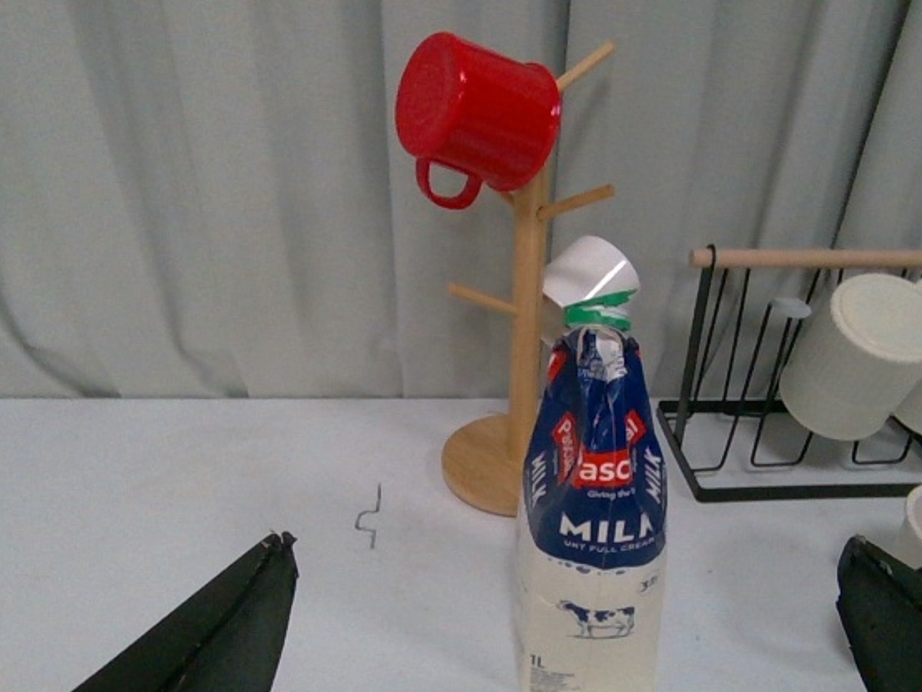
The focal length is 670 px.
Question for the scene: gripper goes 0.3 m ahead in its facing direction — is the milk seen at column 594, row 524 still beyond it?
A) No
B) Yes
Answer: A
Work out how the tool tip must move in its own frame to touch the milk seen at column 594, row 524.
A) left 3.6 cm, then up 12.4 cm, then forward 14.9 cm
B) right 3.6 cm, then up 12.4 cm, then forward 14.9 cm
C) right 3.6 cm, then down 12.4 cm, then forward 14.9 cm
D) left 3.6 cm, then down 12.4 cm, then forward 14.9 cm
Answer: C
